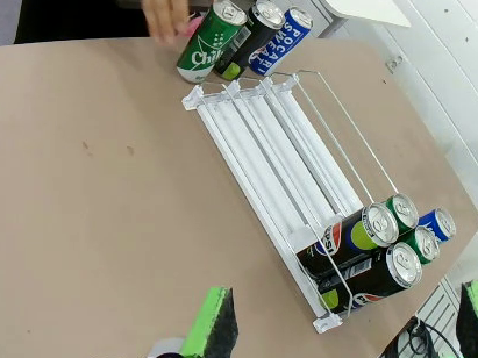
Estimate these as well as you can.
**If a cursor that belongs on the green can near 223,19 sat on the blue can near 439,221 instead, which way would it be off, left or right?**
Right.

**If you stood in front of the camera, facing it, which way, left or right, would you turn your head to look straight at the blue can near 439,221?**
Left.

